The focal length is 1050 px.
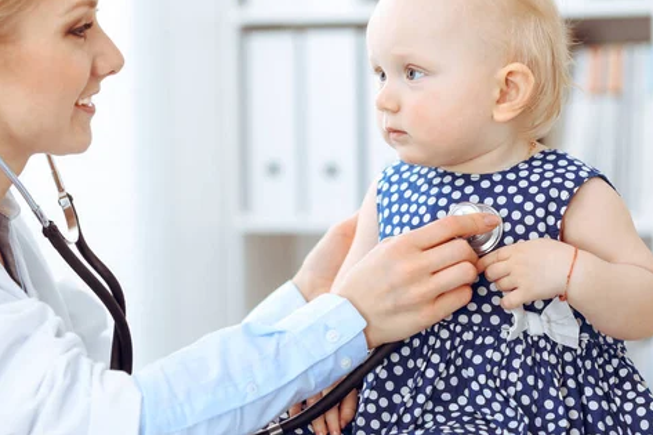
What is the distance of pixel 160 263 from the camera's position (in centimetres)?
240

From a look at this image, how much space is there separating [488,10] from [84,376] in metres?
0.59

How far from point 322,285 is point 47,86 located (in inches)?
18.7

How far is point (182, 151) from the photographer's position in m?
2.49

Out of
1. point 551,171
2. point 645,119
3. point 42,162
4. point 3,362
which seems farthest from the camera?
point 645,119

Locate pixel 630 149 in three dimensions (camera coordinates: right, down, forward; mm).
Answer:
(696, -155, 2417)

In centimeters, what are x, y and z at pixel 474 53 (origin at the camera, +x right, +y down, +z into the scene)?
(17, -19, 118)

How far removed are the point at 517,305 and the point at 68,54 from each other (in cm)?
57

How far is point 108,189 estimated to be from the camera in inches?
84.7

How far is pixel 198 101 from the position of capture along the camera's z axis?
2.51m

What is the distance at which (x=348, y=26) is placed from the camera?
257 centimetres

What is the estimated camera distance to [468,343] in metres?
1.17

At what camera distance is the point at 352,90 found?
244cm

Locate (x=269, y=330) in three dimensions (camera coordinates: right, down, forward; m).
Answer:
(-0.06, 0.12, 1.09)

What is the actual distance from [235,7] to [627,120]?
0.96 metres

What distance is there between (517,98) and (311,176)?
1.31 metres

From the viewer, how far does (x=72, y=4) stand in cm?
118

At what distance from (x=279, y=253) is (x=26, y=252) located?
1462 millimetres

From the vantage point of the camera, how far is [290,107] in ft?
8.11

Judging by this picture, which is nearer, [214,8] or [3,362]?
[3,362]

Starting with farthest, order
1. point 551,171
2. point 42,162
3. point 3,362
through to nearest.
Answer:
point 42,162
point 551,171
point 3,362

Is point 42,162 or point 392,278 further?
point 42,162

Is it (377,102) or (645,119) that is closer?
(377,102)
